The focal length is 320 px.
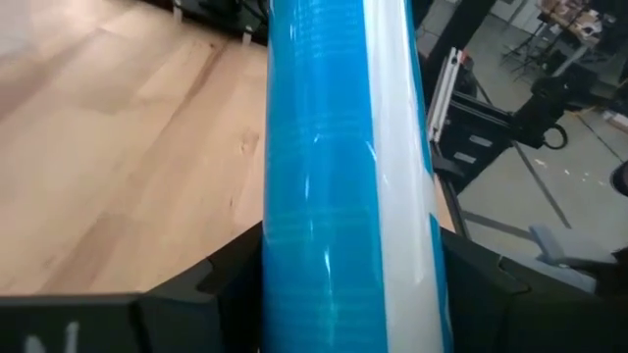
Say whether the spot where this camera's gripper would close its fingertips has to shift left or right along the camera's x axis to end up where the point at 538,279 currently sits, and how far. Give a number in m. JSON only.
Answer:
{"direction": "right", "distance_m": 0.035}

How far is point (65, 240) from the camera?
21.7cm

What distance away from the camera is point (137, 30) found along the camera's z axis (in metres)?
0.43

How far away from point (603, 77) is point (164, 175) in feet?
2.12

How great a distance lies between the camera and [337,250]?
69mm

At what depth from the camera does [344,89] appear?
0.257 feet

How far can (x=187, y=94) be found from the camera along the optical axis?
370mm

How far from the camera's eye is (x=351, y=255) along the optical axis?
0.07 m

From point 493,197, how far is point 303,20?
2232 millimetres

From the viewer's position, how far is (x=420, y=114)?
8.3cm

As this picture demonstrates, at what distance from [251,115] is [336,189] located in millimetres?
334

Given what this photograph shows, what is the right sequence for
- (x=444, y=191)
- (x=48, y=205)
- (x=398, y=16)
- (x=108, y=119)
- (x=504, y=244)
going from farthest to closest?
1. (x=504, y=244)
2. (x=444, y=191)
3. (x=108, y=119)
4. (x=48, y=205)
5. (x=398, y=16)

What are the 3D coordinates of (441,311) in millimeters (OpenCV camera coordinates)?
(27, 29, 69)

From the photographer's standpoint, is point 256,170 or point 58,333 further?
point 256,170

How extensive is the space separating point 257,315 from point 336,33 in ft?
0.25

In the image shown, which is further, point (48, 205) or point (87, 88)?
point (87, 88)

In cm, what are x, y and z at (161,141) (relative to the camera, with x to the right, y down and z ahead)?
(-15.1, -3.7, 30.8)

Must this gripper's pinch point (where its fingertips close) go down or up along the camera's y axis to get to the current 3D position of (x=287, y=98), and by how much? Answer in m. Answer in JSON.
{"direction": "up", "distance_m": 0.041}

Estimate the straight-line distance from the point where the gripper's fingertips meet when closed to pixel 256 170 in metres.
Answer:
0.23

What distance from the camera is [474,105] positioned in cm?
60.0

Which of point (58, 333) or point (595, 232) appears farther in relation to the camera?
point (595, 232)

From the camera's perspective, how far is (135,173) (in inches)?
10.76

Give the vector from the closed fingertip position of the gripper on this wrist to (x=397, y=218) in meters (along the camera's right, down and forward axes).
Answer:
(0.008, -0.010, -0.039)

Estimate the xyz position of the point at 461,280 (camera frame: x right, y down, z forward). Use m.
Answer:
(0.034, 0.024, 0.075)

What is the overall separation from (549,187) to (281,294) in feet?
9.53

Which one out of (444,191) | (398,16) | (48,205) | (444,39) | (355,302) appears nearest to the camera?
(355,302)

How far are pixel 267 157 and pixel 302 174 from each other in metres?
0.02
